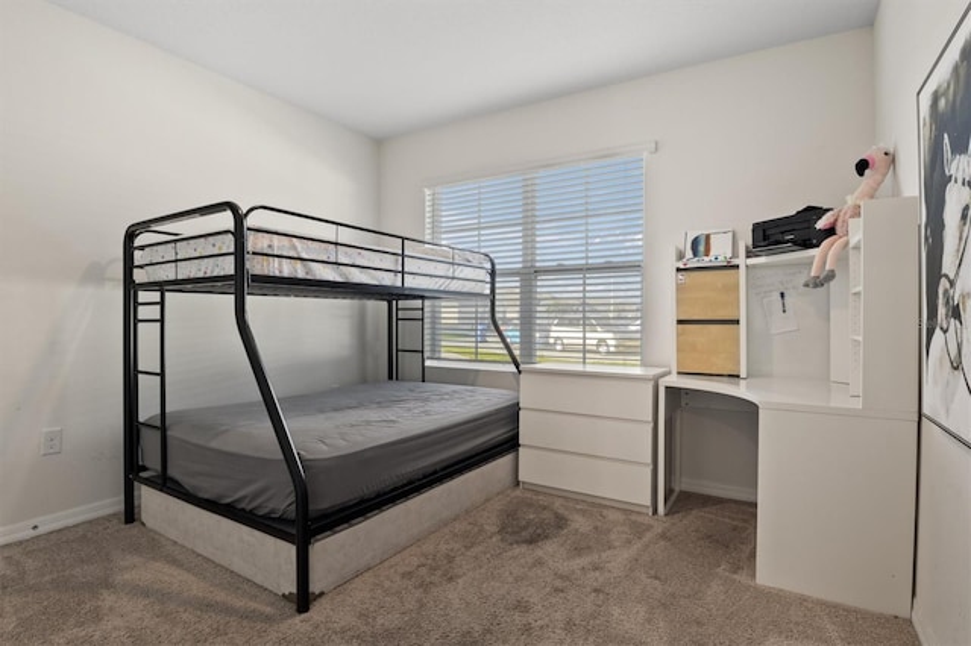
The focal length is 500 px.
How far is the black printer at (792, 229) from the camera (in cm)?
236.3
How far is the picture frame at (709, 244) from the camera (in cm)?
275.4
